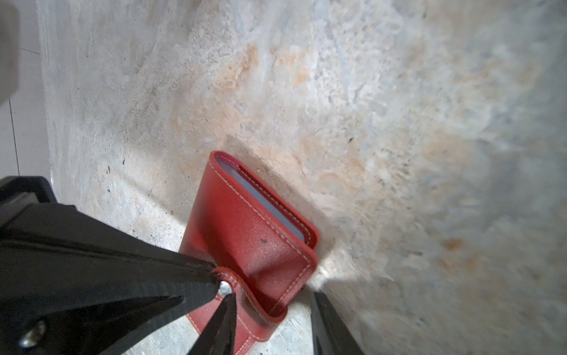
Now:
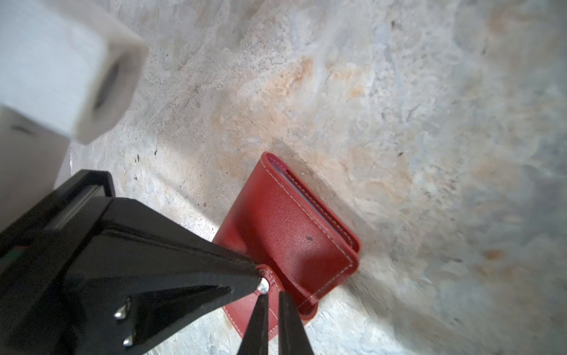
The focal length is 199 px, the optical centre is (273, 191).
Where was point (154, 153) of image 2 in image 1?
[122, 162]
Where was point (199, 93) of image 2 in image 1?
[156, 95]
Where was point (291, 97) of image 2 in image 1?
[240, 90]
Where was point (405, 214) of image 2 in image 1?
[361, 206]
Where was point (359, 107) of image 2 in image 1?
[306, 93]
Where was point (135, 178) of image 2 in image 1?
[108, 191]
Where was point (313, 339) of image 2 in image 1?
[284, 349]
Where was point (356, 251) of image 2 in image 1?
[314, 250]
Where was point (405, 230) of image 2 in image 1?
[362, 223]
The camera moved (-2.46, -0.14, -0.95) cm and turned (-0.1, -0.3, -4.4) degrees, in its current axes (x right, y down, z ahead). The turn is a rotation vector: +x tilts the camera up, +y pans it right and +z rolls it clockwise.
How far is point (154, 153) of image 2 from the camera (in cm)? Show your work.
In image 1: (122, 162)
Lens distortion: small
With the camera's turn undone = (122, 162) rotated by (0.1, 0.3, 4.4) degrees = (126, 150)
Shift in x = 126 - 154 = -28 px
Pixels from centre = 126 - 273 = -147 px
Depth = (focal length × move right - pixels from centre × move ahead) / shift = (199 × (-2.46) - (-147) × (-0.95)) / (-28) = (-489.54 - 139.65) / (-28) = -629.19 / (-28) = 22.5 cm
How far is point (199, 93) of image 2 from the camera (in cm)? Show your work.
In image 1: (156, 95)
Lens distortion: small, but non-square pixels can throw off triangulation
Depth ≈ 17.5 cm
